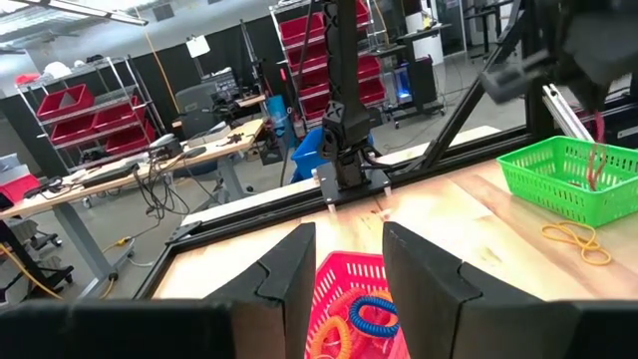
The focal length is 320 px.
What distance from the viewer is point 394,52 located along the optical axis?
3.415 meters

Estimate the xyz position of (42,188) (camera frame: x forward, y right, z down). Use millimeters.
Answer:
(1921, -1680, 40)

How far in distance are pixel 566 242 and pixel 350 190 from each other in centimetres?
32.9

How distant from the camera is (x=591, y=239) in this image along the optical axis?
35.1 cm

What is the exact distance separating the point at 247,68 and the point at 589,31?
383.3cm

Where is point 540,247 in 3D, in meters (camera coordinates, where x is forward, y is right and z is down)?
(0.364, 0.249, 0.074)

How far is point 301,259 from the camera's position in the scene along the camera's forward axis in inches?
3.02

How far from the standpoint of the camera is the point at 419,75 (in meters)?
3.405

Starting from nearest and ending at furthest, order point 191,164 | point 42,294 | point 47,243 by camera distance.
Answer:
point 191,164, point 42,294, point 47,243

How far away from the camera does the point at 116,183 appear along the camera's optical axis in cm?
171.1

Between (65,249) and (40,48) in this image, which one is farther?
(40,48)

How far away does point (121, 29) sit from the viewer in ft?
12.405

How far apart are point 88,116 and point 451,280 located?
449.7cm

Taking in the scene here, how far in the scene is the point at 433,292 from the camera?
6.9 cm

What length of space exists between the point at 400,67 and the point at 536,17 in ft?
10.453

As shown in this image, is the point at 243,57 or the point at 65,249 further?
the point at 243,57

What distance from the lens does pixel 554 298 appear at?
301 millimetres

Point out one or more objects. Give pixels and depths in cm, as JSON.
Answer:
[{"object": "red basket", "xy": [349, 274], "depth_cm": 36.4}]
